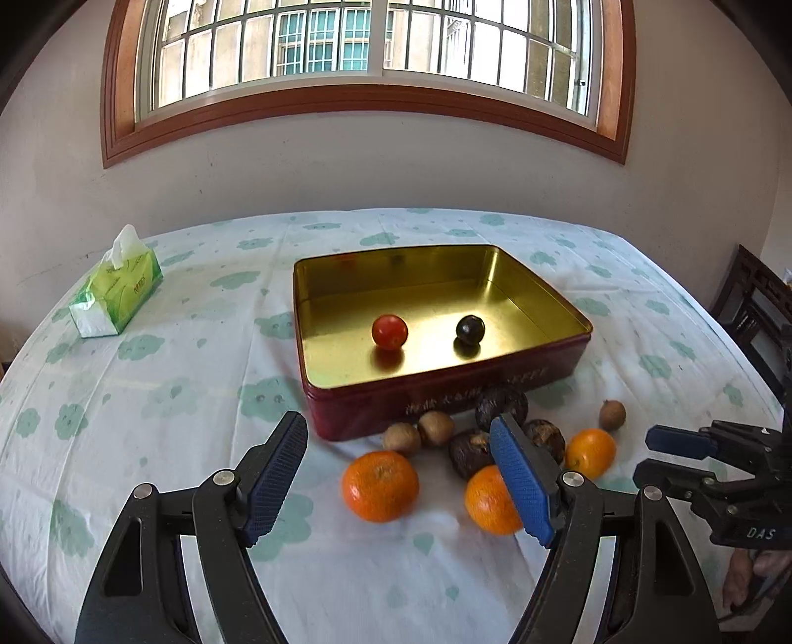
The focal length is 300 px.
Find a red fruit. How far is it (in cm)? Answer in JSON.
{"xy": [389, 329], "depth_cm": 24.9}
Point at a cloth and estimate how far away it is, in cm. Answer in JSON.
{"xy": [161, 403], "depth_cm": 19.5}
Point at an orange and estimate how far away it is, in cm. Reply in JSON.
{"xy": [380, 481], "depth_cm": 14.3}
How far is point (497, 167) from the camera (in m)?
0.667
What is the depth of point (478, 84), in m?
0.592
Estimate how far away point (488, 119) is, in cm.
57.8
